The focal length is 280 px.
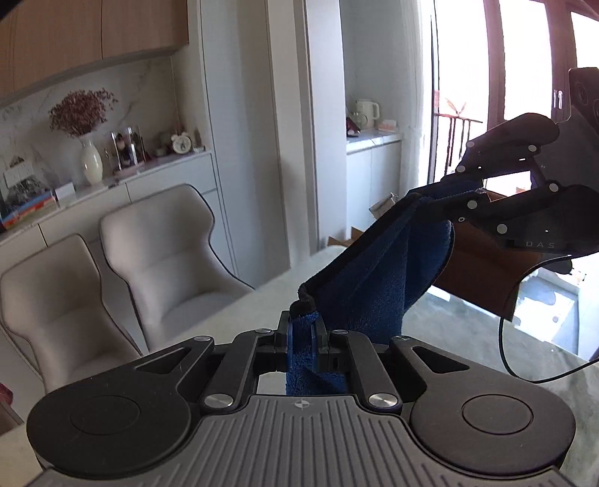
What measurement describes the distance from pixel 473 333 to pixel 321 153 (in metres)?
1.091

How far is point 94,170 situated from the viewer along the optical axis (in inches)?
39.26

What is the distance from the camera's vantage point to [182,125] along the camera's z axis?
1311 millimetres

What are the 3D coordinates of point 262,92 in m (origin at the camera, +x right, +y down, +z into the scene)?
(-0.186, -0.816, 1.240)

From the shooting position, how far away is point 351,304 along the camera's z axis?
16.9 centimetres

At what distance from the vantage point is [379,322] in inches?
6.64

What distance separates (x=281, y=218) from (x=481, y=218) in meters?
1.487

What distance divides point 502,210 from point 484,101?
2311mm

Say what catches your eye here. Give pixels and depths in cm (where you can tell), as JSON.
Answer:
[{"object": "blue towel", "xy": [377, 269]}, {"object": "table", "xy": [467, 329], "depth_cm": 45.9}]

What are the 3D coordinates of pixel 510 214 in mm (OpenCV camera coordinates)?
(125, -24, 132)

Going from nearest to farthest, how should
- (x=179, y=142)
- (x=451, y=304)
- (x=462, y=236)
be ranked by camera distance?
(x=451, y=304) < (x=462, y=236) < (x=179, y=142)

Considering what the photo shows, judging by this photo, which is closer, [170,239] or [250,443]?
[250,443]

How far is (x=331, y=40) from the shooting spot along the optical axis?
1076 mm

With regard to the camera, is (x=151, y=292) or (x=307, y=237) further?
(x=307, y=237)

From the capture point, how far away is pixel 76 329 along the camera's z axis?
0.765m

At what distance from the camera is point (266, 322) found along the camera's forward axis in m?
0.556

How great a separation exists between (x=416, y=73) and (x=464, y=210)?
227.0 cm

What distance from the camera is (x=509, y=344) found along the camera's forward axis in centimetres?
40.2
